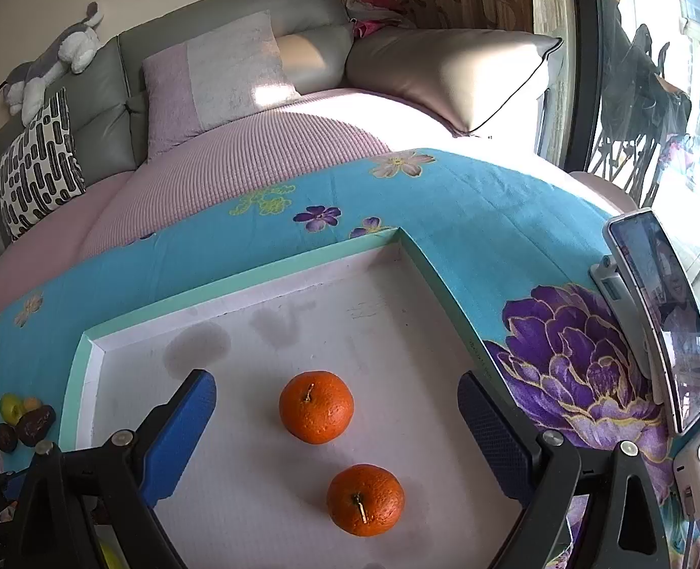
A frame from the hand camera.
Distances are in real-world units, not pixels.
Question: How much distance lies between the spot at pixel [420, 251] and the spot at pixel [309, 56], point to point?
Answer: About 32.1 inches

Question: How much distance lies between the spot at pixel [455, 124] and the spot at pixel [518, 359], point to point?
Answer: About 16.5 inches

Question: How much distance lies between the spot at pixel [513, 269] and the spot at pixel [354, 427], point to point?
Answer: About 6.4 inches

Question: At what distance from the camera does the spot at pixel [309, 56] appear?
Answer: About 27.6 inches

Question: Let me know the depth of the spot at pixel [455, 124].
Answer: About 17.5 inches

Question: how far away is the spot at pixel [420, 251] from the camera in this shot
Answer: About 8.0 inches

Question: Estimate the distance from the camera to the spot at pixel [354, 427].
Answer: About 6.3 inches

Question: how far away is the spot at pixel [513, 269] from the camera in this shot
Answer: About 8.5 inches

